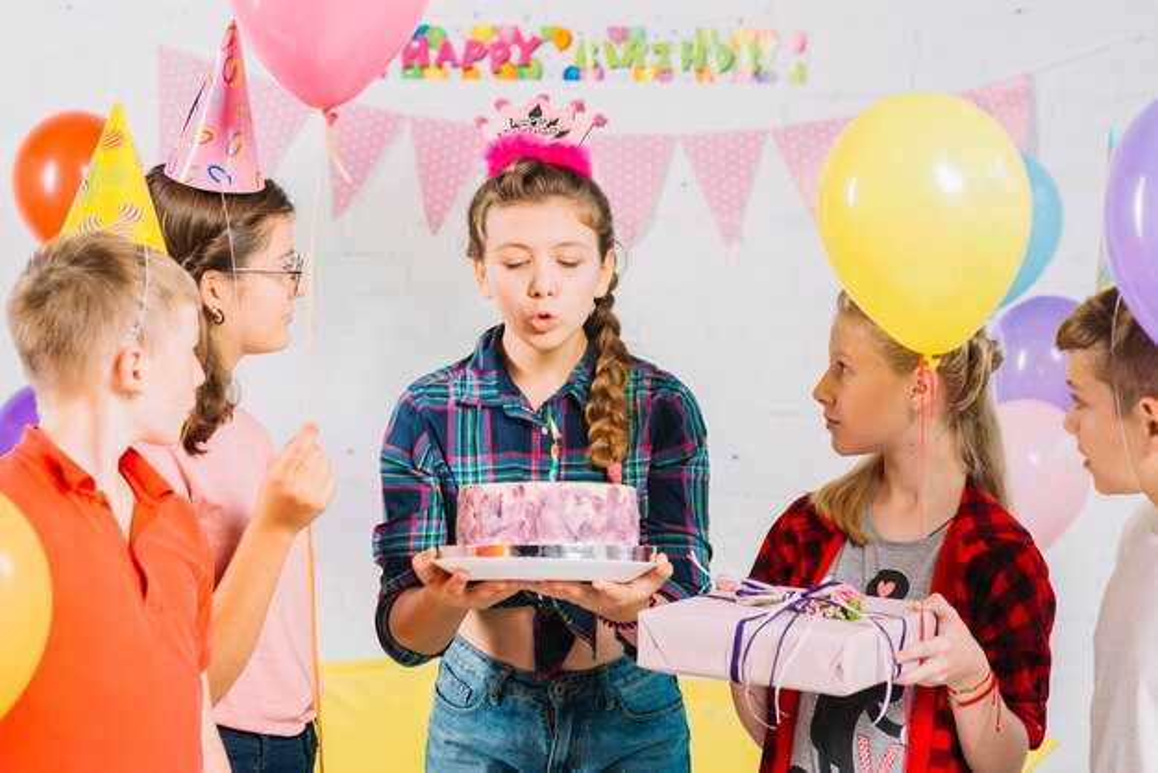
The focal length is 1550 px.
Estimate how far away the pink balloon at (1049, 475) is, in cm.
287.7
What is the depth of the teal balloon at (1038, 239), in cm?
292.8
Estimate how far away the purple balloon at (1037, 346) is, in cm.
299.8
